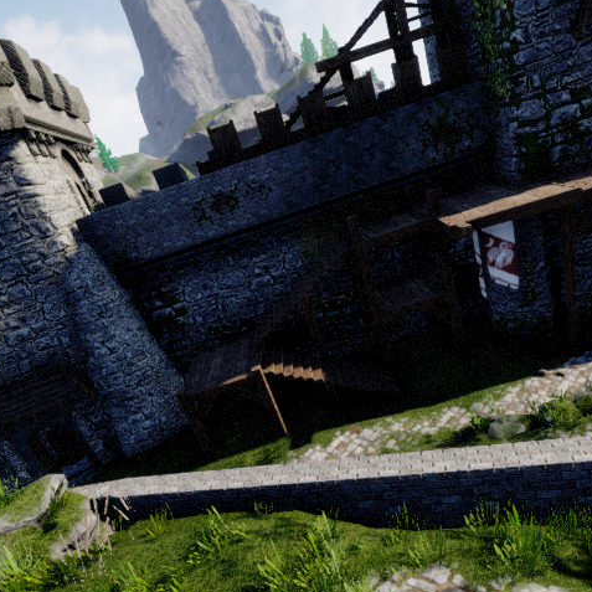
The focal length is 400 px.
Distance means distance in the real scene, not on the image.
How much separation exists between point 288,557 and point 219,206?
1406cm

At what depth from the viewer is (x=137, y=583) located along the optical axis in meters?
6.32

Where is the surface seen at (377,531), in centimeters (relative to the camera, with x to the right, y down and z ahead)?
(139, 400, 653)

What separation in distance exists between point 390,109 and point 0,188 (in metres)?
15.5

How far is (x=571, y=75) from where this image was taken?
1405 centimetres

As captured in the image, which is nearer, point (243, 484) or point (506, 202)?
point (243, 484)

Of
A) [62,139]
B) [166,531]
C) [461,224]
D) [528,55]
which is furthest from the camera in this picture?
[62,139]

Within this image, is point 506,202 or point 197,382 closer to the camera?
point 506,202

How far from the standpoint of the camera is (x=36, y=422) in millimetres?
16334

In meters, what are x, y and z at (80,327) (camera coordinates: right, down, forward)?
(-9.01, 1.33, 16.72)

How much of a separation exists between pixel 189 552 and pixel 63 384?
42.5ft

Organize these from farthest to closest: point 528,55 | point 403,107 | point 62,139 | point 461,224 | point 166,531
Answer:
1. point 62,139
2. point 403,107
3. point 528,55
4. point 461,224
5. point 166,531

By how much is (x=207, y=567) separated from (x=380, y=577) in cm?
274

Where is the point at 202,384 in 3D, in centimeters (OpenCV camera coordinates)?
(-355, 339, 1511)

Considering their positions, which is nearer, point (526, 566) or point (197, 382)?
point (526, 566)

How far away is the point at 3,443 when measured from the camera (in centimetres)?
1735

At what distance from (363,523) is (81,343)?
14.4 meters

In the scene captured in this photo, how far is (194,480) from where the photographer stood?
814 cm

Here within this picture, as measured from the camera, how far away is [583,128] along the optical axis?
47.9ft

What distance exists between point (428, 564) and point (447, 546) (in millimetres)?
547

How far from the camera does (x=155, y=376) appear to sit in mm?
17651

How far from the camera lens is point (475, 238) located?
1330cm

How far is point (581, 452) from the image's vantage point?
595 centimetres
